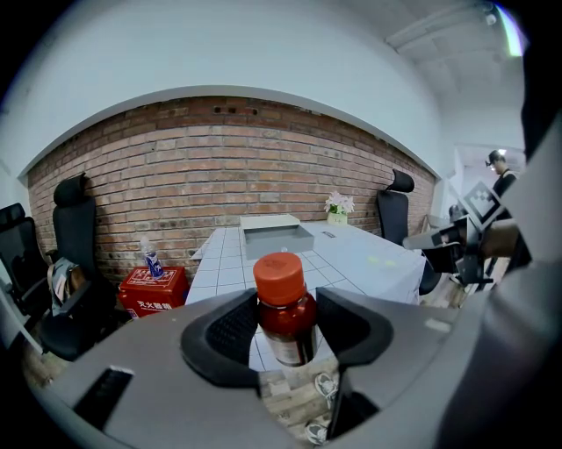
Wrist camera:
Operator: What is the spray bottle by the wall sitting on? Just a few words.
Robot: on the red box
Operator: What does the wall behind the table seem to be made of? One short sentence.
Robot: The wall behind the table seems to be made of bricks.
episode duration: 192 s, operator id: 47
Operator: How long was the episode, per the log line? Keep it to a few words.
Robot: 192 s
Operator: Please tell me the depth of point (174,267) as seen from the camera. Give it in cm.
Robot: 64.2
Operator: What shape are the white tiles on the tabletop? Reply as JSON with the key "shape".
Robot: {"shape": "square"}
